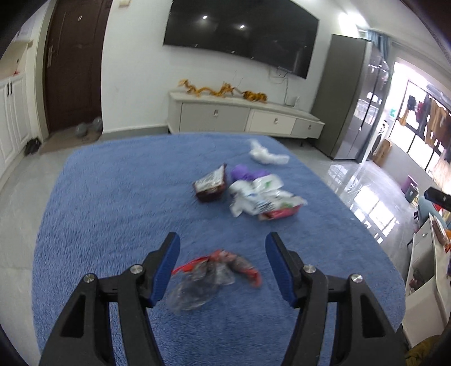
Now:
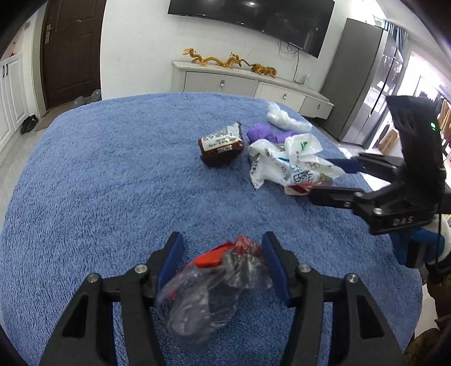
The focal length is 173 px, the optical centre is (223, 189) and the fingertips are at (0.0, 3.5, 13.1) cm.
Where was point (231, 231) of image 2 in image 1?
[218, 246]
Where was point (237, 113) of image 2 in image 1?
[225, 153]
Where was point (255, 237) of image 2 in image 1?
[234, 249]
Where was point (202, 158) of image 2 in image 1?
[197, 196]
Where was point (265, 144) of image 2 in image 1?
[240, 185]
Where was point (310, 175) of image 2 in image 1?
[271, 206]
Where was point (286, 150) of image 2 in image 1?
[256, 188]
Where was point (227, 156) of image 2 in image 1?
[214, 194]
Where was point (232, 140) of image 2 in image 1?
[216, 184]
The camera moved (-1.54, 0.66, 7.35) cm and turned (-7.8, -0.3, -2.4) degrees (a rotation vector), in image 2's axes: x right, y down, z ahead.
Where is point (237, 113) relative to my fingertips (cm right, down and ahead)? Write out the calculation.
Match in image 1: (225, 153)
Lens distortion: too large to triangulate
Depth by eye: about 29.9 cm
Right of the camera: about 2.6 cm
Down from the camera: about -14.0 cm
Offset = (right, down, depth) - fingertips = (2.6, -14.0, 29.9) - (0.0, 3.5, 13.1) = (2.6, -17.5, 16.8) cm
Between the fingers? no
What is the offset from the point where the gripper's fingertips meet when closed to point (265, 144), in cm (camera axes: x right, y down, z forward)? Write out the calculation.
Match in image 1: (240, 185)
Lens distortion: too large to triangulate
Depth by eye: about 17.2 cm
Right of the camera: about 4.3 cm
Down from the camera: about -4.7 cm
Offset = (right, down, depth) - fingertips = (4.3, -4.7, 17.2) - (0.0, 3.5, 13.1) = (4.3, -8.2, 4.1) cm
Between the fingers? no
